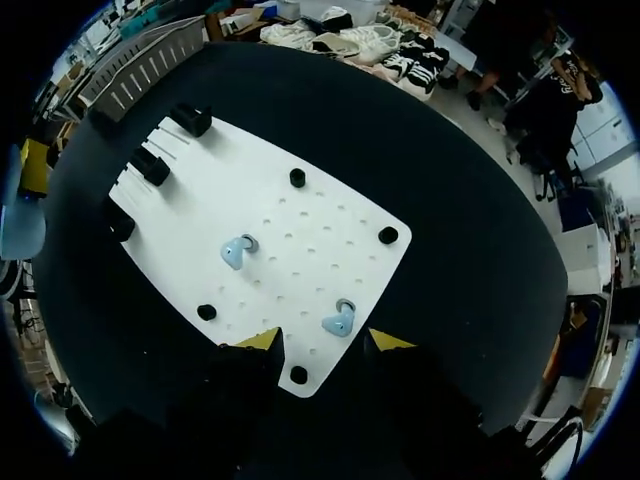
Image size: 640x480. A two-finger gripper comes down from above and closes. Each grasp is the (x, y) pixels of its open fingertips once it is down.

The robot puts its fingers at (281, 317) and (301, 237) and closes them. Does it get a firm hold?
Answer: No

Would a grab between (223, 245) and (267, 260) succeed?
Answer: Yes

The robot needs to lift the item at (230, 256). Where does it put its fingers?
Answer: [[232, 209], [261, 300]]

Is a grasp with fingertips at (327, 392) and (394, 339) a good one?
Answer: No

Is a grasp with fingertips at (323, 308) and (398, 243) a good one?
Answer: No

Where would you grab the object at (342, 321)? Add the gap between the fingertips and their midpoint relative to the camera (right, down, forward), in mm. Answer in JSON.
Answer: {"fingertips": [[313, 297], [361, 327]], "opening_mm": 39, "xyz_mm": [9, 42, 137]}

